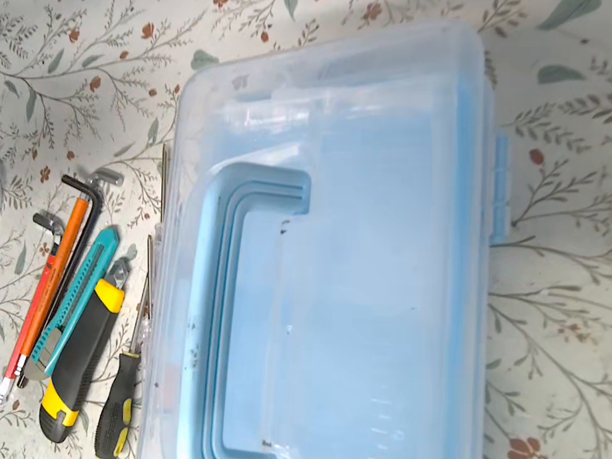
Camera-wise, pixel 23,187 or pixel 163,174, which is closer?
Pixel 163,174

Camera-wise, pixel 118,194 or pixel 557,164, which is closer?
Pixel 557,164

Camera-wise, pixel 23,278 or pixel 194,292, which is closer?
Pixel 194,292

